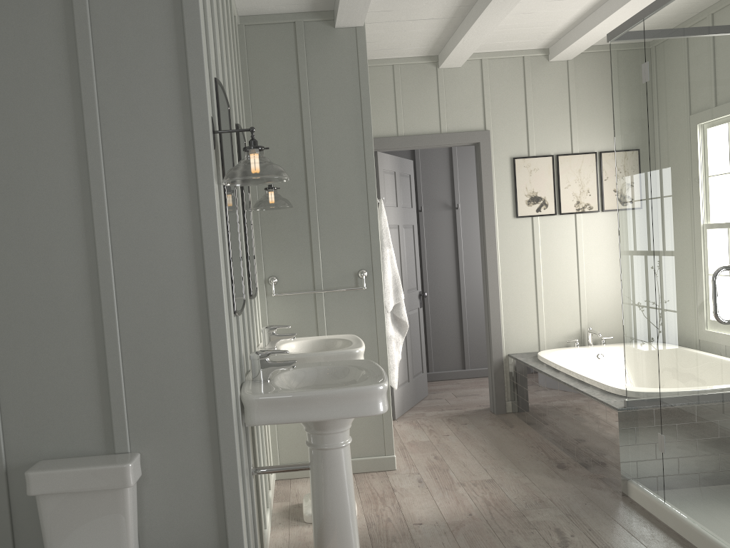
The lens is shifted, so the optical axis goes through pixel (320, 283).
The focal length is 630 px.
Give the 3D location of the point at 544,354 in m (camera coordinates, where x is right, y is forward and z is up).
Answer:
(1.63, 4.61, -0.52)

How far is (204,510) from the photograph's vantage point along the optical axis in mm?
2071

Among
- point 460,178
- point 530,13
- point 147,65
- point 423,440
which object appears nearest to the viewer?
point 147,65

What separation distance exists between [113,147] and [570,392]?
302 cm

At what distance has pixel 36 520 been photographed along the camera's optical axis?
2.05 metres

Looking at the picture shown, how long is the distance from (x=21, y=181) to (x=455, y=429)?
3549 mm

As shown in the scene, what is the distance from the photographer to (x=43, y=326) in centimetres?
202

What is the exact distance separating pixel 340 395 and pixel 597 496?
1887 millimetres

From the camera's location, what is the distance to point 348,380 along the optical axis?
2.63m

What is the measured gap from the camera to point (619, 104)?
10.2 feet

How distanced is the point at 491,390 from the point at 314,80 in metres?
2.75

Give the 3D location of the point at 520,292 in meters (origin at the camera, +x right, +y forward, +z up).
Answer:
(1.56, 4.90, -0.06)

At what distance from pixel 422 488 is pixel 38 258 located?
2.48m

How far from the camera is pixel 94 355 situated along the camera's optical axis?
6.66ft

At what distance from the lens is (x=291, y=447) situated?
3.86 meters

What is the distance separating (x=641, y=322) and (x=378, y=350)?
57.6 inches

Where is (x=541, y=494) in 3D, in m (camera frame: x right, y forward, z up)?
(1.18, 3.36, -1.12)

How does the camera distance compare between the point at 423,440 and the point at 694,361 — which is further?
the point at 423,440

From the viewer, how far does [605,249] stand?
4910mm

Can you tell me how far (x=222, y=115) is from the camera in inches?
91.1

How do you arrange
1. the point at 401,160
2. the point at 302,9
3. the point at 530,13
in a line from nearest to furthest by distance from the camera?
the point at 302,9 → the point at 530,13 → the point at 401,160

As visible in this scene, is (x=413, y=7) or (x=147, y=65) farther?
(x=413, y=7)

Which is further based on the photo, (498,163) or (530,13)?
(498,163)
